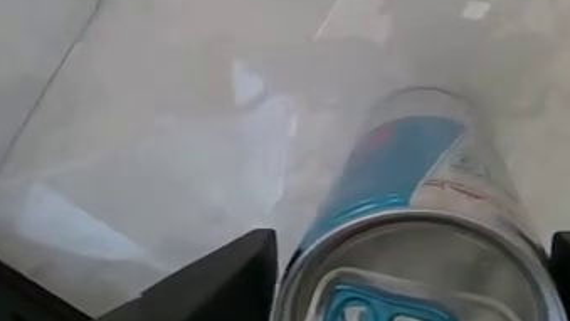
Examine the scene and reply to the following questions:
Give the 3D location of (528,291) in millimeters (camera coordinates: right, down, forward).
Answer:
(40, 22, 85)

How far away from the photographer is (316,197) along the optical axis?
0.771ft

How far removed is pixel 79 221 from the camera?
0.267 m

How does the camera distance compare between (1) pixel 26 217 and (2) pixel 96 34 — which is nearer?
(2) pixel 96 34

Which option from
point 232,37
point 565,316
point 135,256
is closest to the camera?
point 565,316

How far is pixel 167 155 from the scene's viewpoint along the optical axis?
24.6 centimetres

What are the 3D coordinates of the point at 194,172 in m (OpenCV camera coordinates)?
(-0.038, 0.005, 0.246)

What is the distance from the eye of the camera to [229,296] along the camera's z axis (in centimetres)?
8.2

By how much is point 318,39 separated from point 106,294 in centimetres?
16.0

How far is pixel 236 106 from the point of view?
232 millimetres

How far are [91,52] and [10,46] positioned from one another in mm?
35

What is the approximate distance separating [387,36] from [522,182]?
0.081 m

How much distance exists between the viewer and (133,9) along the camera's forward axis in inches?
9.08

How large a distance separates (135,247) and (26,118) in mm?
73

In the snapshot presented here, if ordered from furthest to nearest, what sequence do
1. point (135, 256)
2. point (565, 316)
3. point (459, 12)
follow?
1. point (135, 256)
2. point (459, 12)
3. point (565, 316)

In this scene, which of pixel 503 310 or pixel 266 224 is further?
pixel 266 224

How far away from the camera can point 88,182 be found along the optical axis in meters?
0.260

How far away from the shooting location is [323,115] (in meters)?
0.224

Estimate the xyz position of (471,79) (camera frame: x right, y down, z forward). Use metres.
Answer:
(0.073, -0.032, 0.204)

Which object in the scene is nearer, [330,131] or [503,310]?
[503,310]

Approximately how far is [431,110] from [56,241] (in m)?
0.185

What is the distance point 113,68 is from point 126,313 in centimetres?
18.4

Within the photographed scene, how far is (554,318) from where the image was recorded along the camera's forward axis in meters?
0.085
